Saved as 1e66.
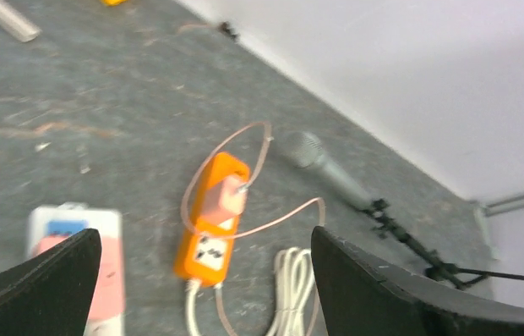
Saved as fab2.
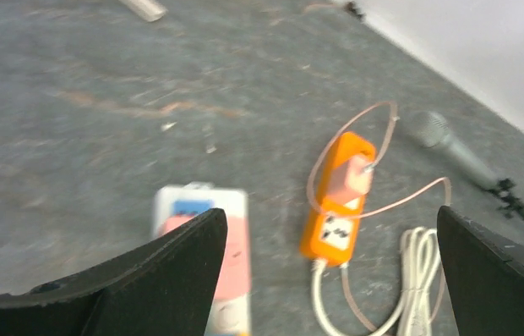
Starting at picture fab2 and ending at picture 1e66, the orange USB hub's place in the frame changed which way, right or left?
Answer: left
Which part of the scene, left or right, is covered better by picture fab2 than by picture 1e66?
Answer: left
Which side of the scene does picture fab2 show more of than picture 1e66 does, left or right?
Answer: left
